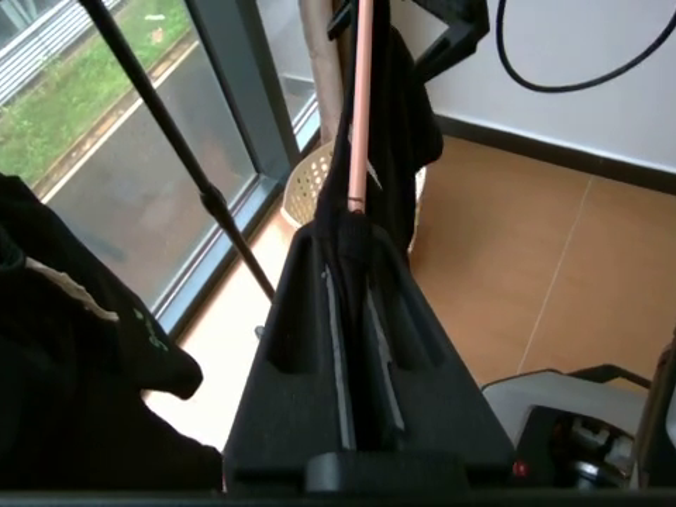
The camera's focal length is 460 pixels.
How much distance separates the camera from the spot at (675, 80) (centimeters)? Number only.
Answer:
123
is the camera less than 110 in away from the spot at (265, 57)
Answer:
Yep
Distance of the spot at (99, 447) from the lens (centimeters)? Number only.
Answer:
45
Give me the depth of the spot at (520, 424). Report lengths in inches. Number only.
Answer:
39
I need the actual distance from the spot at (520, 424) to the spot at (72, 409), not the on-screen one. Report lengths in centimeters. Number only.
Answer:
88
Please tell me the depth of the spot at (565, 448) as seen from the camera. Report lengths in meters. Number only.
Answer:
1.01
